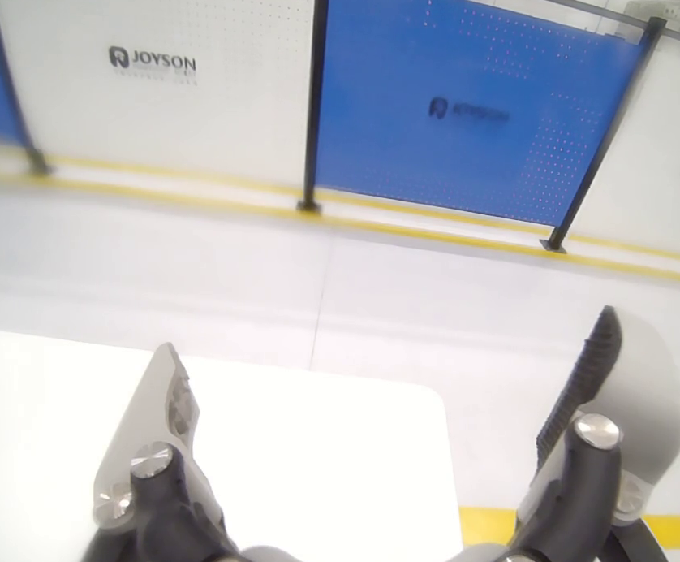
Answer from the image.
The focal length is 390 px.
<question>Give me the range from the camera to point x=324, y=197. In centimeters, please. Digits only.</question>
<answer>217.4</answer>
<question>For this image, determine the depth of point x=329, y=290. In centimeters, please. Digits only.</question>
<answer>161.9</answer>
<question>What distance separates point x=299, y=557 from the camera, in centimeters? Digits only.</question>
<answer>31.0</answer>
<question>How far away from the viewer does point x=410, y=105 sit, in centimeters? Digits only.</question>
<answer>189.1</answer>
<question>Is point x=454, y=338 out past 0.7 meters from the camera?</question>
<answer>Yes</answer>
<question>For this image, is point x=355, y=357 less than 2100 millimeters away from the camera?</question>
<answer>Yes</answer>
